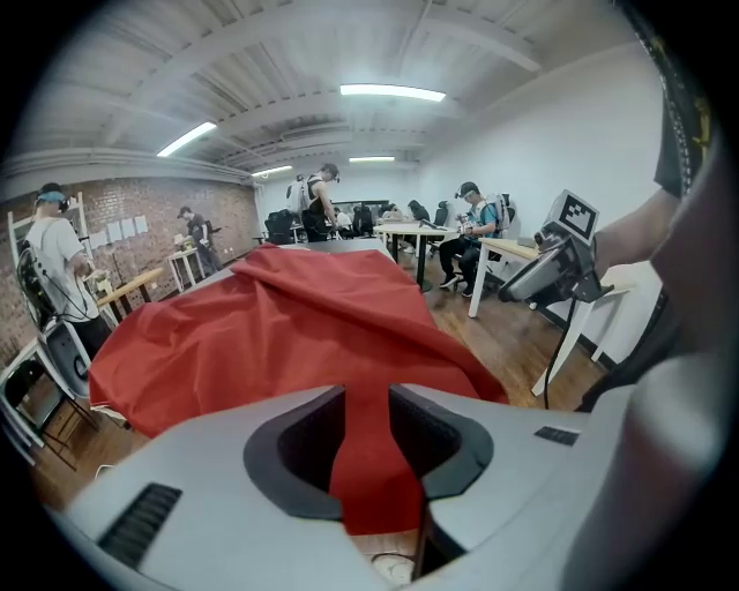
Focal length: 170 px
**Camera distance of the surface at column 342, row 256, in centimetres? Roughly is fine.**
59 centimetres

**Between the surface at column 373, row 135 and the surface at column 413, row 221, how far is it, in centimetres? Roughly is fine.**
252 centimetres

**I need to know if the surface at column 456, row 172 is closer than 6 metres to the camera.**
Yes

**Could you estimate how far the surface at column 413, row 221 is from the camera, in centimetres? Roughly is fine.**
330 centimetres

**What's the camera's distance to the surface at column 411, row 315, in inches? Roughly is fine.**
13 inches

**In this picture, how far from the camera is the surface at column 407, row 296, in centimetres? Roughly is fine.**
39 centimetres

